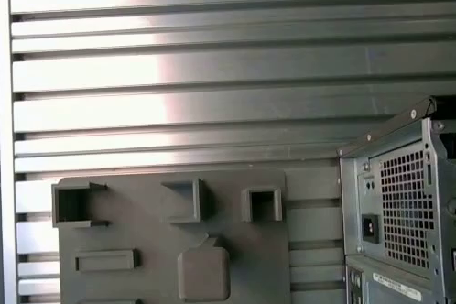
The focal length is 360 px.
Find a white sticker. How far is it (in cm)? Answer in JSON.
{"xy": [396, 286], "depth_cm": 23.3}
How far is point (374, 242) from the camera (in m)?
0.30
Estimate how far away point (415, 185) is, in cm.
23.5
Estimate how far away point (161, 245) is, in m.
0.34
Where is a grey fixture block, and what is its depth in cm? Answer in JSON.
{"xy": [202, 265], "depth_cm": 20.6}
